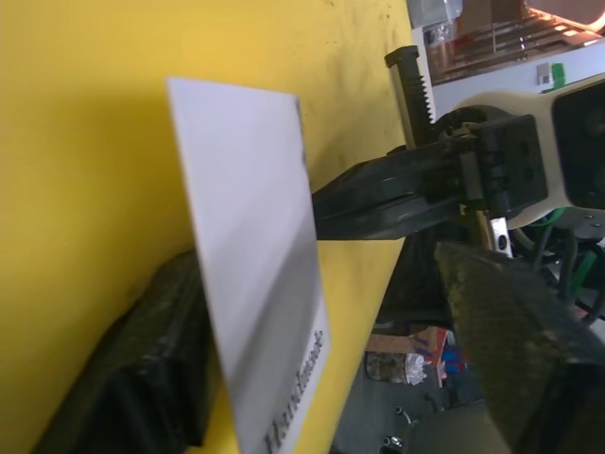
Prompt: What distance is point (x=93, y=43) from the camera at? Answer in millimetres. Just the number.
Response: 68

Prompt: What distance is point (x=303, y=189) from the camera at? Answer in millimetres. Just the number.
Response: 99

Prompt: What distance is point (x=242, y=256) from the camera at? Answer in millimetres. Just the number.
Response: 68

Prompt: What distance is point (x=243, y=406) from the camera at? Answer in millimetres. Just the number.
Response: 65

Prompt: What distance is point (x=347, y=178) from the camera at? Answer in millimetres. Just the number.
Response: 124

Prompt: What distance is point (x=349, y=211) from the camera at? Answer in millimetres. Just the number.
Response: 122

